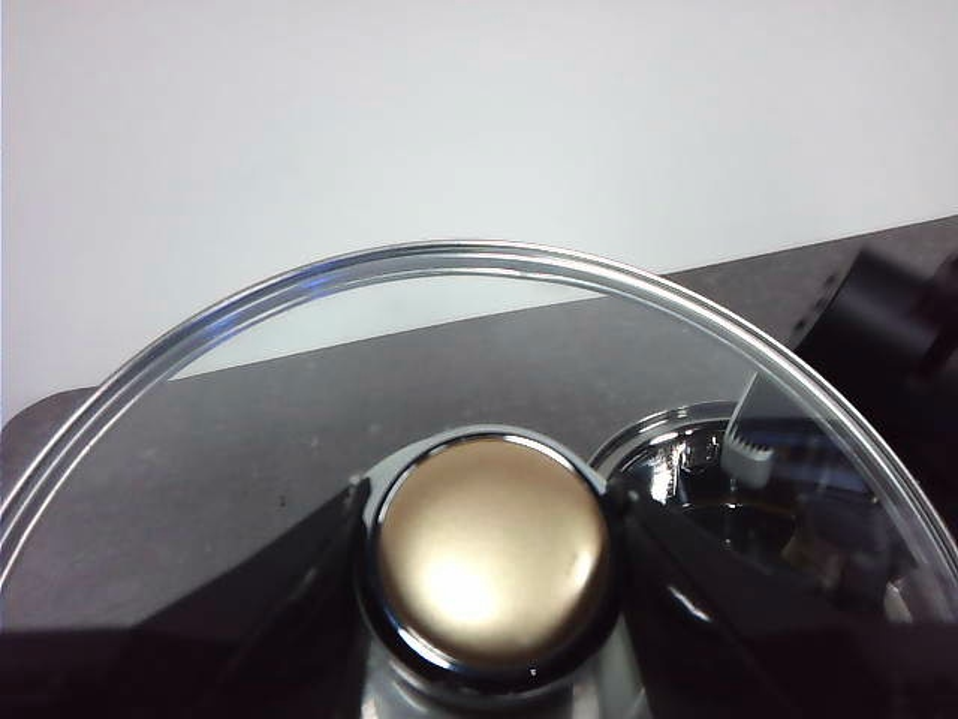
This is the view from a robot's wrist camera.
- Would a ruler show the round knob as wider than 0.05m?
- No.
- What's the depth to the round knob?
- Approx. 0.105m.
